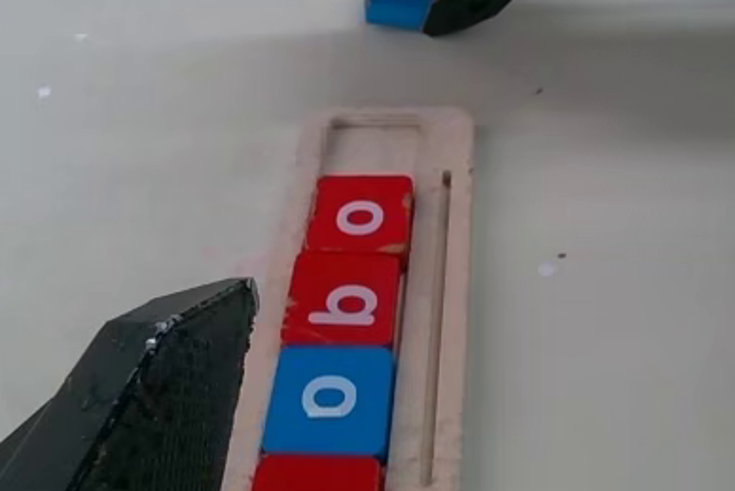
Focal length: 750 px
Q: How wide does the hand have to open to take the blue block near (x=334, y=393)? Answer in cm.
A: Something like 3.1 cm.
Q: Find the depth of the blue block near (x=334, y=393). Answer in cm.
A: Roughly 19.2 cm from the viewpoint.
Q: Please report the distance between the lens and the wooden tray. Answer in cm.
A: It's 25.3 cm away.
